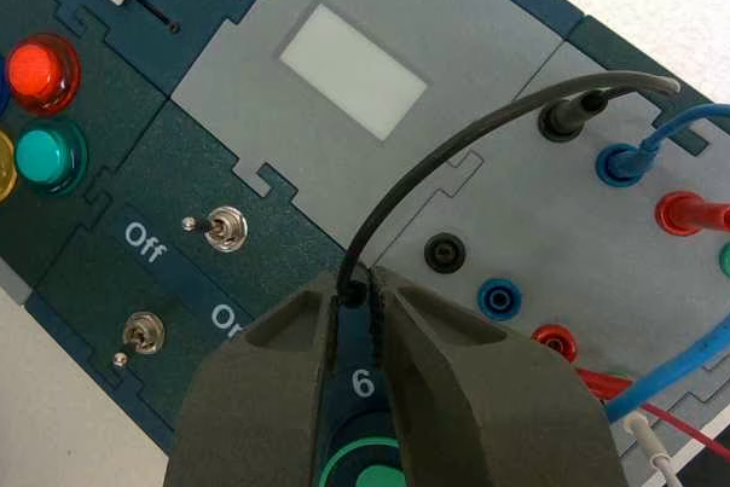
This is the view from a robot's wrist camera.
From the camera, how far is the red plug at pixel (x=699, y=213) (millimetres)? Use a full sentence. The distance from the camera to the red plug at pixel (x=699, y=213) comes out to 143 millimetres.
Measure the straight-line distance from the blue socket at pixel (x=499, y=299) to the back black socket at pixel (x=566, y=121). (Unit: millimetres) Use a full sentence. Between the blue socket at pixel (x=499, y=299) and the back black socket at pixel (x=566, y=121), the distance is 61 millimetres.
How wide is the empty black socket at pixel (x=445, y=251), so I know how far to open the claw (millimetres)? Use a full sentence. The width across the empty black socket at pixel (x=445, y=251) works out to 13 millimetres.
